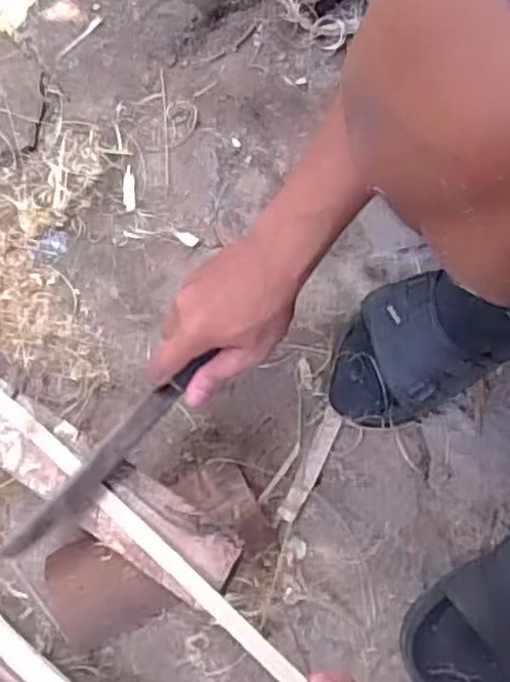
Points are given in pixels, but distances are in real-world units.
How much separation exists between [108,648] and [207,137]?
0.483 meters

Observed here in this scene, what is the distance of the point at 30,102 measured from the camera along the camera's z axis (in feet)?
2.479

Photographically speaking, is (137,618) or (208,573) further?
(137,618)

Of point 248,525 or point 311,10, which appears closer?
point 248,525

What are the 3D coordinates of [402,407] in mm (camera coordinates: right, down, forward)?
(132, 55, 651)

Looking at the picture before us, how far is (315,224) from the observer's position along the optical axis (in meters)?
0.491

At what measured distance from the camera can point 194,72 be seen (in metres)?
0.759

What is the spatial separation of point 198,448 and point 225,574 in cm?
14.1

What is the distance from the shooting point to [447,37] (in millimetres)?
195

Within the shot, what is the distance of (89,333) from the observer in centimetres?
68.4

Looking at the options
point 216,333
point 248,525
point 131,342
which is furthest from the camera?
point 131,342

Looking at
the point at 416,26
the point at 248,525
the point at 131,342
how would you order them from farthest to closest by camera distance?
the point at 131,342 > the point at 248,525 > the point at 416,26

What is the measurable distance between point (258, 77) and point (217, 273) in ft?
1.112

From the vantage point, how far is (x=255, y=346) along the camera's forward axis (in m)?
0.537

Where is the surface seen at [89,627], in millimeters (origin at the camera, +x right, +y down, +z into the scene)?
(-133, 224, 619)

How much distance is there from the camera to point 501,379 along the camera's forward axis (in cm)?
69.8

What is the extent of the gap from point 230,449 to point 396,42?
500 millimetres

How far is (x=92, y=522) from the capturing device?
1.876 ft

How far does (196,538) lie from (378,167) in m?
0.383

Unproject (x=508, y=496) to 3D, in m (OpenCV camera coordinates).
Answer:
(0.223, 0.132, 0.656)

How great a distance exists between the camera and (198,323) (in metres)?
0.526

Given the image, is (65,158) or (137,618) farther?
(65,158)

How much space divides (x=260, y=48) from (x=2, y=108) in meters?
0.294
